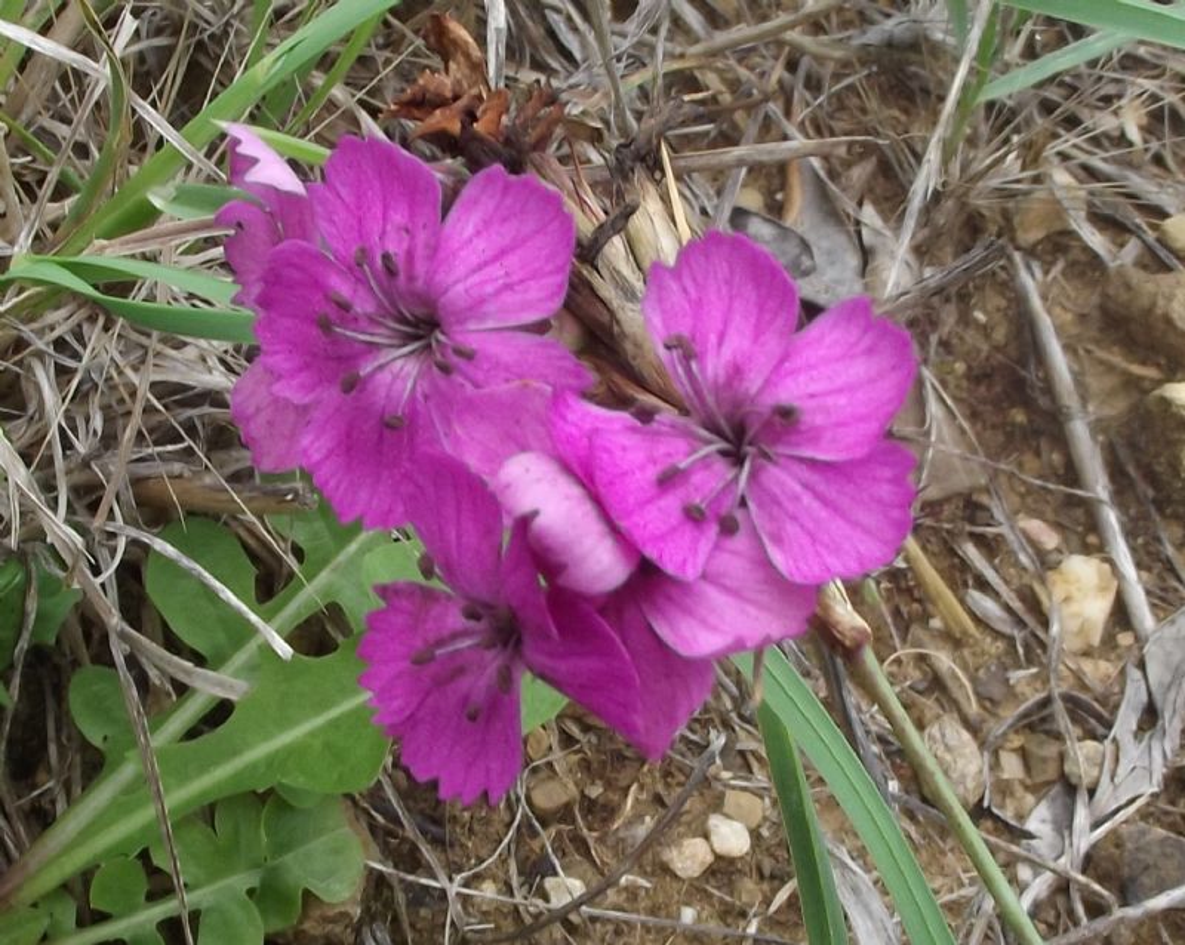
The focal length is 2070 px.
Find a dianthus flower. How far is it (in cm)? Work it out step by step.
Position in the image: (402, 316)
Endpoints: (295, 455), (505, 174)
Size in the image = √((505 - 295)² + (455 - 174)²) = 351 px
Physical size ≈ 2.6 cm
Distance from the camera = focal length × physical size / size in the image = 2070 × 2.6 / 351 = 15.3 cm
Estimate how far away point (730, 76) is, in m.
0.253
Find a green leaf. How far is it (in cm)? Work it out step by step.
Position in the image: (252, 754)
Endpoints: (54, 864), (365, 695)
Size in the image = √((365 - 54)² + (864 - 695)²) = 354 px
Physical size ≈ 3.3 cm
Distance from the camera = focal length × physical size / size in the image = 2070 × 3.3 / 354 = 19.3 cm
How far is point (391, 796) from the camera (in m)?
0.203
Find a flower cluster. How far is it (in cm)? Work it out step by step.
Position in the image: (545, 458)
Endpoints: (231, 262), (812, 594)
Size in the image = √((812 - 231)² + (594 - 262)²) = 669 px
Physical size ≈ 4.7 cm
Distance from the camera = focal length × physical size / size in the image = 2070 × 4.7 / 669 = 14.5 cm
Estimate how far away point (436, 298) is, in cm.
15.3
